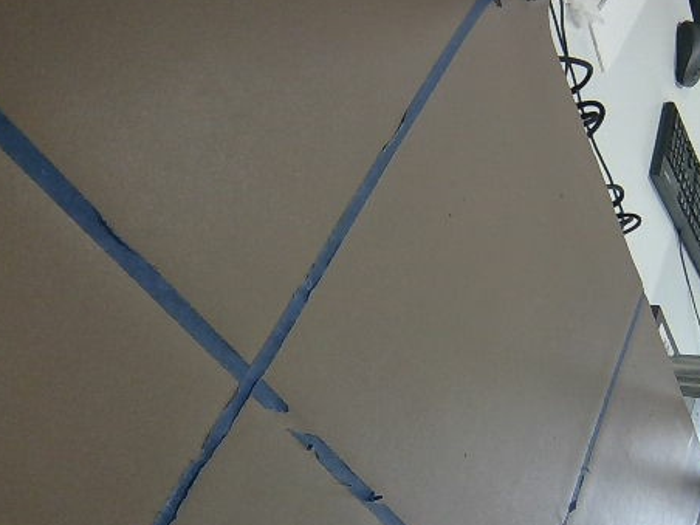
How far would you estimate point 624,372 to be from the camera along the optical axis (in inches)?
29.35

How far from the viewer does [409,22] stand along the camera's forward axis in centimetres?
45.6

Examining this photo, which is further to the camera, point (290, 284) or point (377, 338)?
point (377, 338)

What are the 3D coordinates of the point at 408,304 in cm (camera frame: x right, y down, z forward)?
(3.7, 2.7, 45.4)

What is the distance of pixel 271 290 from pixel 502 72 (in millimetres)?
283

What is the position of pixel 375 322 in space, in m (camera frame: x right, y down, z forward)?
(0.015, 0.036, 0.430)

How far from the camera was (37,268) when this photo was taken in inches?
10.89

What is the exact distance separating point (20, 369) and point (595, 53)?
853 millimetres

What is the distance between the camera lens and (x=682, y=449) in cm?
90.5

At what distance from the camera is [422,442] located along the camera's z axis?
465mm

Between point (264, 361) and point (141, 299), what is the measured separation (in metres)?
0.077

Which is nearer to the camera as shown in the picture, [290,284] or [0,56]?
[0,56]

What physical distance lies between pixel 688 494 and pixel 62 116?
93.4cm

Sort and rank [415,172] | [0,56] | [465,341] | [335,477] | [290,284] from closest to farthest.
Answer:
[0,56], [290,284], [335,477], [415,172], [465,341]

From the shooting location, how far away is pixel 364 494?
42.1 centimetres

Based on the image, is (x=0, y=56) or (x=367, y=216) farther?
(x=367, y=216)

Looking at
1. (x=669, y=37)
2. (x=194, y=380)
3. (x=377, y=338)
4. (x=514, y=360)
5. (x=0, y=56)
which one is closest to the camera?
(x=0, y=56)

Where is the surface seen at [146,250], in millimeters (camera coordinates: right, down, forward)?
(-87, -5, 312)

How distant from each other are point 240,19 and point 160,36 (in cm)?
4.9

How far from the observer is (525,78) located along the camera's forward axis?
1.878ft

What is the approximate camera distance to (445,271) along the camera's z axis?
48.6cm

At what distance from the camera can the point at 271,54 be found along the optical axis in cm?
36.8

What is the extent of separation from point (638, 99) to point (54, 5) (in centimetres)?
95.1
